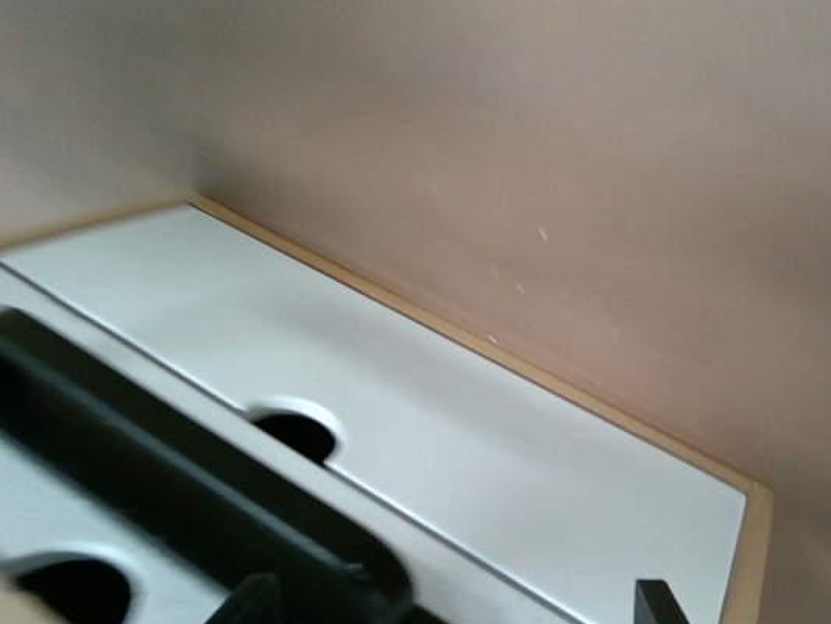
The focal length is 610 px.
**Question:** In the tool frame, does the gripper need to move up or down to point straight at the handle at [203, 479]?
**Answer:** up

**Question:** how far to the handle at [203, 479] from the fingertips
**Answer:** roughly 0.078m

